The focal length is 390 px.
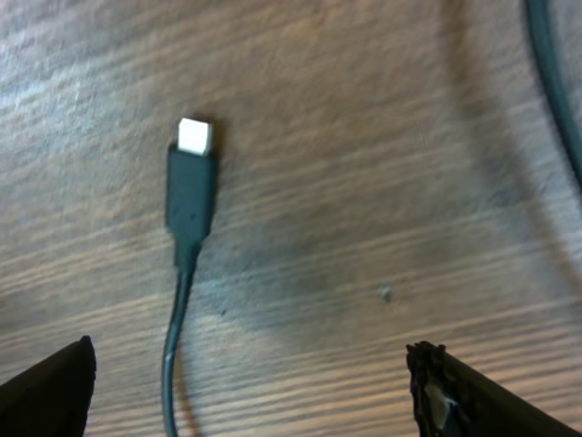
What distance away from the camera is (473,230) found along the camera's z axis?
107 millimetres

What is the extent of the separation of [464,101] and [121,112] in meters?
0.08

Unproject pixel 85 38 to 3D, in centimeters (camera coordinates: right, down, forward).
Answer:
(-4.6, -4.0, 8.3)

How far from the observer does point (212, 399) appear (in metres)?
0.14

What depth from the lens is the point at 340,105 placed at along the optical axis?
91mm

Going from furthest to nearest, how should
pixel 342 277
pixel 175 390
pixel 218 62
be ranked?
pixel 175 390 → pixel 342 277 → pixel 218 62

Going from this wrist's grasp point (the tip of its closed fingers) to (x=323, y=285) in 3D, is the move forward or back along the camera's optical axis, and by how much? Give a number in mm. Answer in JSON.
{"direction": "forward", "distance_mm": 21}

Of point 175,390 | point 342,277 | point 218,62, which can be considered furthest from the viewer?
point 175,390

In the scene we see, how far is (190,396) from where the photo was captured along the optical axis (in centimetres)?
13.8

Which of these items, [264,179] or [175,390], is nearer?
[264,179]

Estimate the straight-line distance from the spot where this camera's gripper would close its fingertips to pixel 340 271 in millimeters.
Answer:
35

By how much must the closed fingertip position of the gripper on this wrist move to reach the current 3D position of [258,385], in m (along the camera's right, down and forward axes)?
(-0.002, 0.023, 0.041)

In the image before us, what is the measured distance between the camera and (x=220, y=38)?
3.31 inches

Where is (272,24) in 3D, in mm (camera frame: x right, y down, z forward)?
(-4, -41, 83)

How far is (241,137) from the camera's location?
94 mm

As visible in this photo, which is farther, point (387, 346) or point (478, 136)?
point (387, 346)

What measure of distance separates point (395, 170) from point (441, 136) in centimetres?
1.3

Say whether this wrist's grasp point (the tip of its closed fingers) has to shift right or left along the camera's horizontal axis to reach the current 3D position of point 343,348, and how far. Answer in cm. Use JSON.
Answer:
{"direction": "right", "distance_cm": 2.6}

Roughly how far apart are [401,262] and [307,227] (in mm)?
28

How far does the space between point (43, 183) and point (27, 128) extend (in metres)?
0.01

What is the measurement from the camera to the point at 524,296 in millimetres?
117

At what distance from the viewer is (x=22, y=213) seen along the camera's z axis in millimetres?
103

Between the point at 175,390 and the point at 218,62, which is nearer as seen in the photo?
the point at 218,62

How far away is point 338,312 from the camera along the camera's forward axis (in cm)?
12.0

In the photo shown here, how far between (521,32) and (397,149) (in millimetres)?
33

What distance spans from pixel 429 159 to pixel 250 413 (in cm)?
10.8

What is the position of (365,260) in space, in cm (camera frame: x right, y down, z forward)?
(2.0, 1.2, 11.1)
